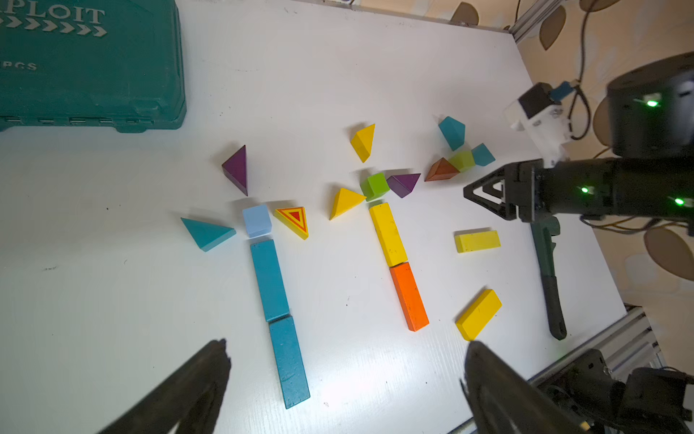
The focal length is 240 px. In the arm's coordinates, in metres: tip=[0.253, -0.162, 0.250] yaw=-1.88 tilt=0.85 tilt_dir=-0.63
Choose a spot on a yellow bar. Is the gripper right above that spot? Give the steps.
Yellow bar: at (381, 216)
Where the gripper would land: (284, 319)
Gap right in the image ≈ 0.137 m
Gap up in the image ≈ 0.137 m
Image right, in the arm's axes = (cos(yaw), sin(yaw)) = (cos(-1.88), sin(-1.88)) = (-0.304, -0.953)
Image up, in the arm's axes = (-sin(yaw), cos(yaw)) = (0.953, -0.304)
Move = gap right × image right + gap up × image up = 0.137 × (-0.304, -0.953) + 0.137 × (0.953, -0.304) = (0.089, -0.172) m
New position = tip + move = (0.253, -0.162) + (0.089, -0.172) = (0.342, -0.334) m
Length of the move = √(0.089² + (-0.172)²) = 0.194 m
Lined up (within 0.02 m)? 0.194 ≥ 0.02, so no
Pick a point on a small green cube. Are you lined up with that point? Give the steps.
Small green cube: at (374, 187)
Where the gripper would land: (284, 319)
Gap right in the image ≈ 0.117 m
Gap up in the image ≈ 0.172 m
Image right, in the arm's axes = (cos(yaw), sin(yaw)) = (cos(-1.88), sin(-1.88)) = (-0.304, -0.953)
Image up, in the arm's axes = (-sin(yaw), cos(yaw)) = (0.953, -0.304)
Move = gap right × image right + gap up × image up = 0.117 × (-0.304, -0.953) + 0.172 × (0.953, -0.304) = (0.128, -0.164) m
New position = tip + move = (0.253, -0.162) + (0.128, -0.164) = (0.381, -0.326) m
Length of the move = √(0.128² + (-0.164)²) = 0.208 m
Lined up (within 0.02 m)? 0.208 ≥ 0.02, so no
